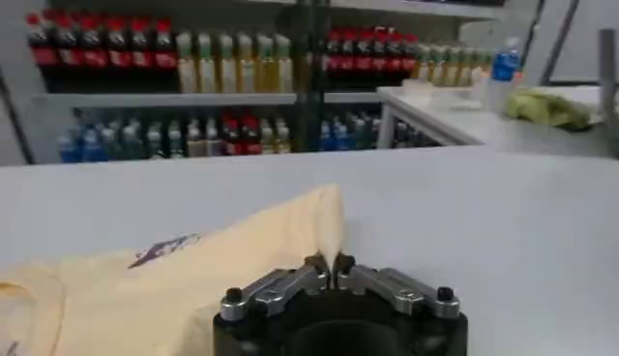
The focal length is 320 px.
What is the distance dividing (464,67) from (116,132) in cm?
148.6

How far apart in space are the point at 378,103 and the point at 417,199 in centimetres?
116.0

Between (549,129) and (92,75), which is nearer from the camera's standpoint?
(549,129)

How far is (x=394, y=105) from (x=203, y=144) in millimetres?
732

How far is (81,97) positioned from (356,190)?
1.061 m

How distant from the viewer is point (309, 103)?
1.211 meters

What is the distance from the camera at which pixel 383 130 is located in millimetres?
1233

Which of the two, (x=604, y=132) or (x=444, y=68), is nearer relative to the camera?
(x=604, y=132)

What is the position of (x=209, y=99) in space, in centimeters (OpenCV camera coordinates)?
(-37.2, -30.6, 117.4)

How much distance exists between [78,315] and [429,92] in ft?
3.634

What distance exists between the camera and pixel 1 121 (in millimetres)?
1353

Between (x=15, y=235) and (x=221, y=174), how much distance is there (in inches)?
9.37

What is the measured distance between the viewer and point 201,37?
3.771 feet

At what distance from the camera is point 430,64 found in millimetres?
1392

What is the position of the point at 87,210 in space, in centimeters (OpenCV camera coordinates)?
(-26.7, 3.4, 37.9)

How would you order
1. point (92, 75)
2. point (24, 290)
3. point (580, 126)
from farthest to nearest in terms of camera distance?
point (92, 75) → point (580, 126) → point (24, 290)

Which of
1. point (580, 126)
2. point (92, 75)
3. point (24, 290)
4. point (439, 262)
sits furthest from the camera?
point (92, 75)

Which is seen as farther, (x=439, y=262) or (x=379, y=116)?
(x=379, y=116)

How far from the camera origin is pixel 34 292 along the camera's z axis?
10.39 inches

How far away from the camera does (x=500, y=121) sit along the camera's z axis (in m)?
0.887

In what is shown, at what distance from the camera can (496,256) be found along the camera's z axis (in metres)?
0.355

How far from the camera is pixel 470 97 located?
1123mm

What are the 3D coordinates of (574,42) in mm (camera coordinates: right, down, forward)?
(1901, -1010, 2288)
